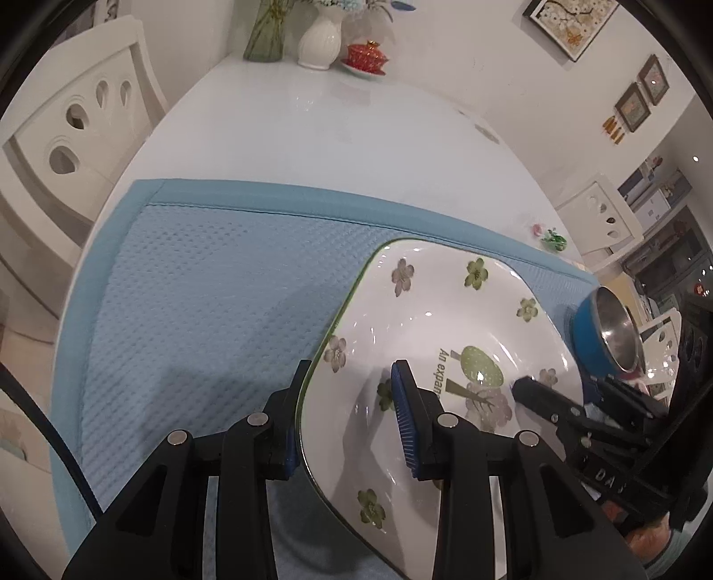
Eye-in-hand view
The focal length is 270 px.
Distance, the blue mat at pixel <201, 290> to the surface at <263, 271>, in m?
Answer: 0.041m.
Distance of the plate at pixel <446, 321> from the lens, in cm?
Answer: 14.7cm.
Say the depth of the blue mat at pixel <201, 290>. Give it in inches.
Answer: 5.7in.
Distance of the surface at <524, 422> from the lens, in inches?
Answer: 5.3in.
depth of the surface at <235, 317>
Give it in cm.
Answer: 14.4cm.
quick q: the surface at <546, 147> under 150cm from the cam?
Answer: Yes.
